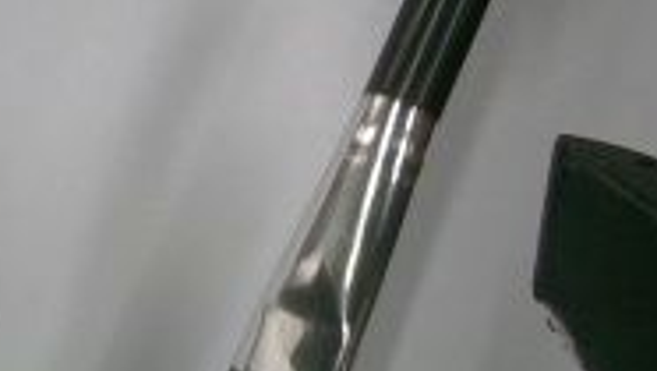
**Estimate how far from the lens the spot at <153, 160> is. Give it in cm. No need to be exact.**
~17 cm

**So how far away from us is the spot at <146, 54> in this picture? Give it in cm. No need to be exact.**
~18 cm

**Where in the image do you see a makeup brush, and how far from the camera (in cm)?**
<354, 242>, 11 cm

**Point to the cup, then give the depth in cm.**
I can't see the cup here.

